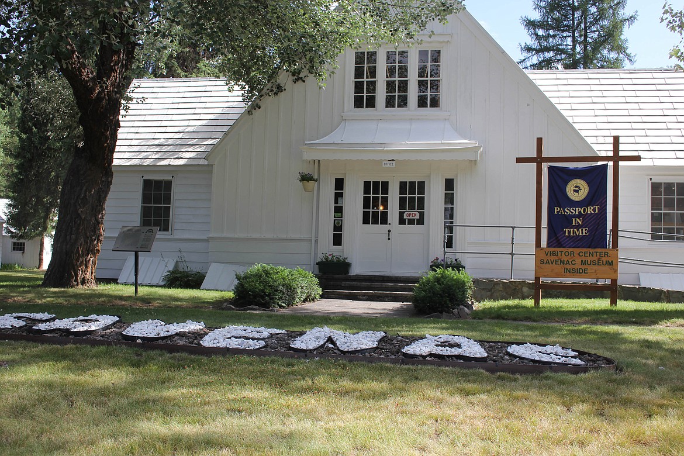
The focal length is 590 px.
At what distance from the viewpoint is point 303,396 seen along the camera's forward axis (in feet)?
14.2

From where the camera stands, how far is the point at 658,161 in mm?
13117

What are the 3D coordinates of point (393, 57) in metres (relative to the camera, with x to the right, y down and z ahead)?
(1.21, -4.03, 14.06)

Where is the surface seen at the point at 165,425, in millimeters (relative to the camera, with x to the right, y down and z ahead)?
(-1080, 1213, 3641)

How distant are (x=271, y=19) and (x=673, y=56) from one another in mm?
8282

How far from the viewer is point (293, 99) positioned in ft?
46.7

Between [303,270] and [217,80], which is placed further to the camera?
[217,80]

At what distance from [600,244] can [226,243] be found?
829 cm

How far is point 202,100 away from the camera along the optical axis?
17125 millimetres

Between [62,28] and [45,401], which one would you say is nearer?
[45,401]

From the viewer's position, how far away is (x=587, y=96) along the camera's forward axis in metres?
15.0

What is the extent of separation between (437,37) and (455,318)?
23.5 ft

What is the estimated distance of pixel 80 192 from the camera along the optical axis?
39.2 feet

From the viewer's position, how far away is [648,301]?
11258 mm

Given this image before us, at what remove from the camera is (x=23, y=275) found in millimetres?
19312

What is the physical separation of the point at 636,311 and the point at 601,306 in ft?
2.09

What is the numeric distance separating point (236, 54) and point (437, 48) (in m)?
4.63

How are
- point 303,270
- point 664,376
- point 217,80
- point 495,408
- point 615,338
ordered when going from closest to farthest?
point 495,408
point 664,376
point 615,338
point 303,270
point 217,80

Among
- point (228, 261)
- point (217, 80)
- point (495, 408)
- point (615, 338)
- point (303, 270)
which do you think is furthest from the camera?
point (217, 80)

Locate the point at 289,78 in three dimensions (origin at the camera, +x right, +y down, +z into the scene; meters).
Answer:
(-1.27, -3.58, 14.25)

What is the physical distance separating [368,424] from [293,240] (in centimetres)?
1037

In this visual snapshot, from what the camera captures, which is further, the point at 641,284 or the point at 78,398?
the point at 641,284

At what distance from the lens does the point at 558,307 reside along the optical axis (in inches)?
390
